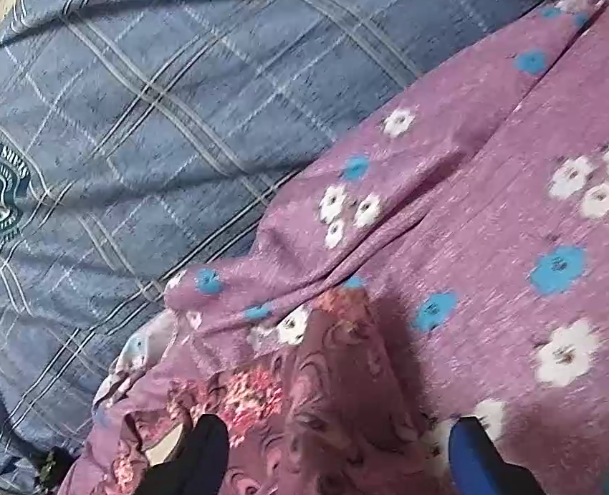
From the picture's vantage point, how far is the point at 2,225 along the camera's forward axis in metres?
0.414

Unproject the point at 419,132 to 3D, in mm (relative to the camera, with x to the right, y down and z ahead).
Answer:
(72, -75, 269)

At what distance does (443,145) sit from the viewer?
0.812ft

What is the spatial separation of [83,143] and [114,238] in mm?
99

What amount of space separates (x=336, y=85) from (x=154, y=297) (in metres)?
0.256

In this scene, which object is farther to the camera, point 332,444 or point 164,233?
point 164,233

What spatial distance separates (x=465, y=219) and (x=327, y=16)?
202 mm

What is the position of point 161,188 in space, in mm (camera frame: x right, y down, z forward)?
(-127, -54, 376)

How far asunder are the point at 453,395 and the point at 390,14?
279 mm

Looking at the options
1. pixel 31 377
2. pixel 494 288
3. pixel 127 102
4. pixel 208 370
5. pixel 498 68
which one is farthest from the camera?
pixel 31 377

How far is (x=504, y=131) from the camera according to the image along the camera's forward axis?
23.3 centimetres

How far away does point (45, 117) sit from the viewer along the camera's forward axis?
0.375 meters

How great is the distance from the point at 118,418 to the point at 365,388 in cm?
33.6

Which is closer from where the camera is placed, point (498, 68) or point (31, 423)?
point (498, 68)

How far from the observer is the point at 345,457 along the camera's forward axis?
14.2 cm

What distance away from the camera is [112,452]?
39.1 centimetres

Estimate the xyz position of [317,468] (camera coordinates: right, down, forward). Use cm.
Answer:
(0.4, 7.4, 13.5)

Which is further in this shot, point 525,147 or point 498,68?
point 498,68

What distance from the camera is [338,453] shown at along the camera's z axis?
14.3 cm

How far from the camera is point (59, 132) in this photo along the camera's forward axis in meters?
0.378

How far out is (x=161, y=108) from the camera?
0.357 m

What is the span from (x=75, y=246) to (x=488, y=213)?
15.02 inches

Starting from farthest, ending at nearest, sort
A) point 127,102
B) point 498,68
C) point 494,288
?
point 127,102 > point 498,68 > point 494,288
